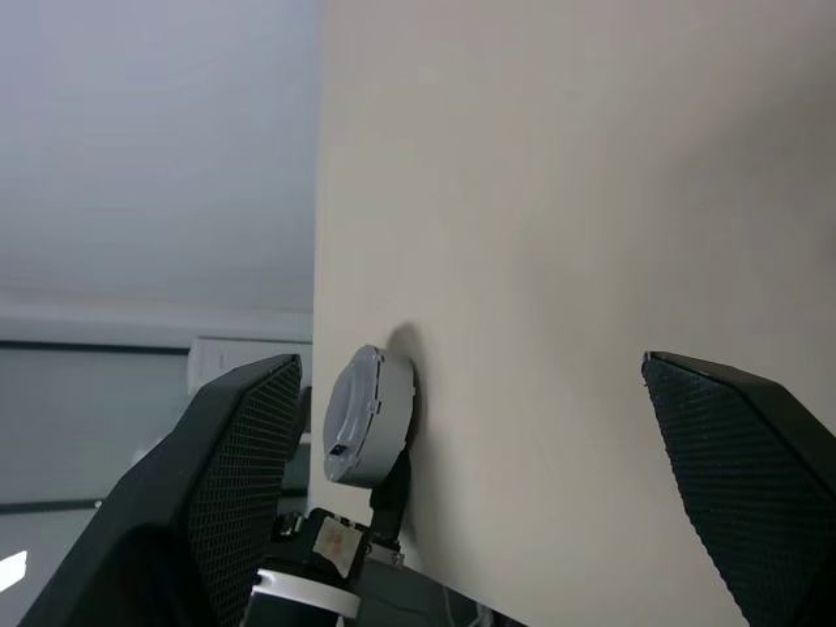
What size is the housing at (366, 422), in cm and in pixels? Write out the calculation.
Real span ≈ 8.8 cm
Edges: (351, 485), (385, 351)
Span in pixels = √((385 - 351)² + (485 - 351)²) = 138 px
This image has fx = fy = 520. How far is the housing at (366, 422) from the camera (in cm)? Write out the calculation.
Depth = focal length × real span / span in pixels = 520 × 8.8 / 138 = 33.2 cm
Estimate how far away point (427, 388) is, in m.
0.32
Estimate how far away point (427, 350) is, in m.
0.33
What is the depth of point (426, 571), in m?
0.31
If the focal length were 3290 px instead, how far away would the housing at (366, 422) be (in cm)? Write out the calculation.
Depth = focal length × real span / span in pixels = 3290 × 8.8 / 138 = 209.8 cm
